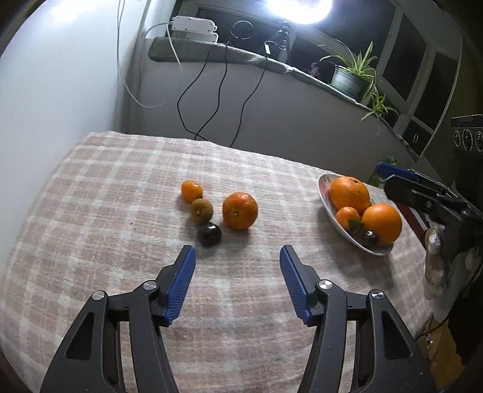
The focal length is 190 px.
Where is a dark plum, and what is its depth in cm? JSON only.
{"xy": [209, 233], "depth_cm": 17.7}
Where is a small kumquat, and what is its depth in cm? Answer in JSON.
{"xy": [191, 191], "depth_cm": 20.8}
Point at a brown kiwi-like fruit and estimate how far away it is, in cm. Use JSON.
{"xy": [201, 211], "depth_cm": 18.9}
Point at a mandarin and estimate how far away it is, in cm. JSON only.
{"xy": [240, 211], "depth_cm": 18.8}
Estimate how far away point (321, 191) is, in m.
0.268
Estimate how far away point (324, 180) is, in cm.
29.5
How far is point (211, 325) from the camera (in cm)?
12.4
